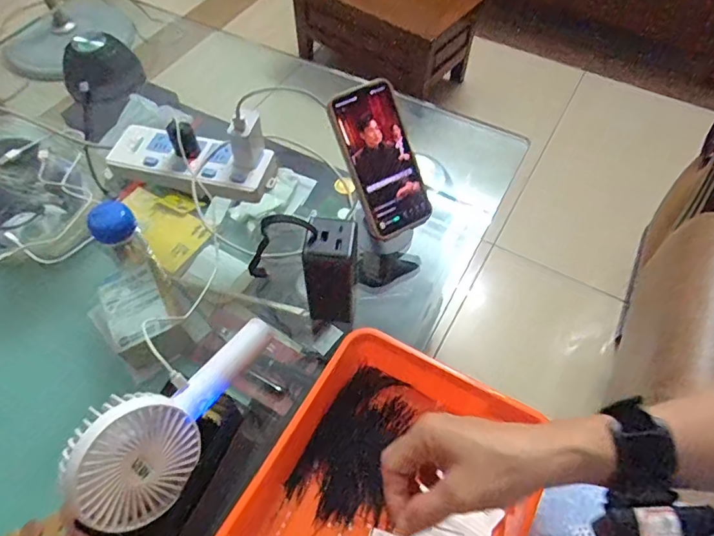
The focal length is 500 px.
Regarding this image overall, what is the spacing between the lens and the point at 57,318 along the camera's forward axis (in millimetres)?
770

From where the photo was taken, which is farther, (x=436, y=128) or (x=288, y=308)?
(x=436, y=128)

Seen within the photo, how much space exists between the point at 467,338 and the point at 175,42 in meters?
1.564

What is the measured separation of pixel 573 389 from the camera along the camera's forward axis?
1359mm

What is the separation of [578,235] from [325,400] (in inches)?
39.41

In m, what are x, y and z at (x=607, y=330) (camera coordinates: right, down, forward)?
(0.632, 0.157, 1.248)

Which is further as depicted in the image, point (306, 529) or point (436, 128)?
point (436, 128)

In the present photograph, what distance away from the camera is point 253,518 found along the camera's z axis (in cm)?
45.4

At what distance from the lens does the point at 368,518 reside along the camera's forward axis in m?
0.453

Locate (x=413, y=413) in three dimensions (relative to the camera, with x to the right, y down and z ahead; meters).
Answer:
(0.057, 0.147, 0.498)

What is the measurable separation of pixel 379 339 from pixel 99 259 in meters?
0.528

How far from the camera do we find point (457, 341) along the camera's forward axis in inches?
55.89

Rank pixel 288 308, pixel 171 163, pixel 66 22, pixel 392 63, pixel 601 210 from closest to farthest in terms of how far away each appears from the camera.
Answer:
pixel 171 163 < pixel 288 308 < pixel 601 210 < pixel 392 63 < pixel 66 22

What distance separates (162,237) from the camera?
2.721 ft

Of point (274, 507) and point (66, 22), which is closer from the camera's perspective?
point (274, 507)

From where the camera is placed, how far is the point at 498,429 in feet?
1.085

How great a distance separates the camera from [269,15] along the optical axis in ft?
5.740

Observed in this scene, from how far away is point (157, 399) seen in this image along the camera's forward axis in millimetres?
406

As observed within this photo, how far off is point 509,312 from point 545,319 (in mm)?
91

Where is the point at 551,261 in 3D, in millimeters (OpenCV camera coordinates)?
(476, -17, 1212)

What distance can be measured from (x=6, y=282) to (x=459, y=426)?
2.513 feet

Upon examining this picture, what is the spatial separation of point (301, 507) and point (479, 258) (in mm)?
930

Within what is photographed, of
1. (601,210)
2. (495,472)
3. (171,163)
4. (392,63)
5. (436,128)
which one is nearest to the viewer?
(495,472)
